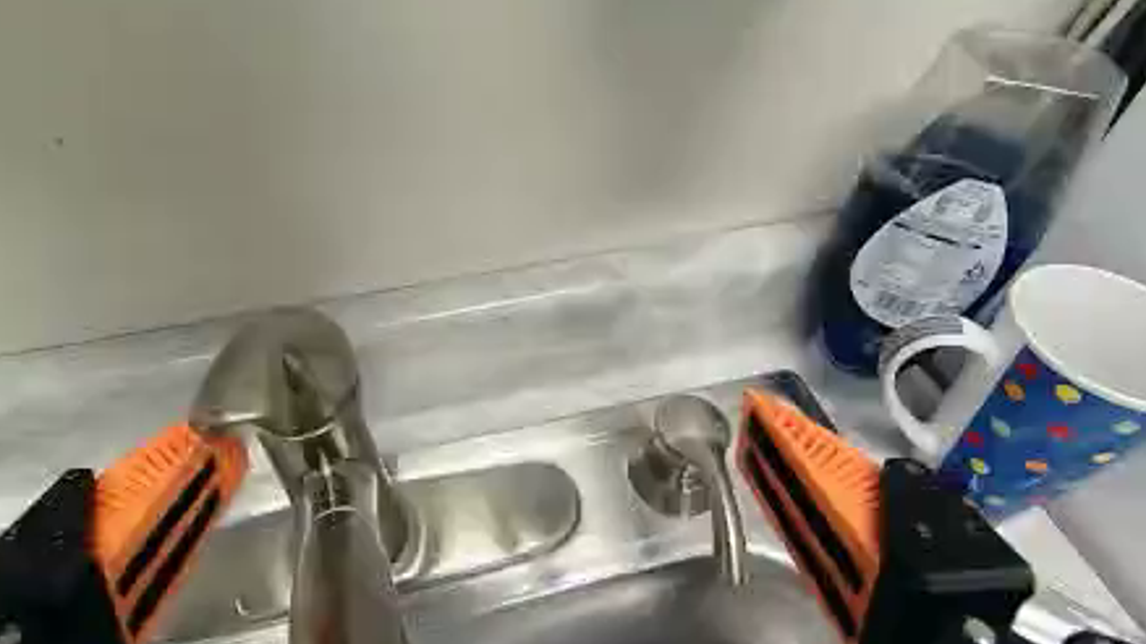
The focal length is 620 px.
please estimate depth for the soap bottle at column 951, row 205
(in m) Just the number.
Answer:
0.313
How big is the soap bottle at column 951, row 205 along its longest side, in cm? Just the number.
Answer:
21.3
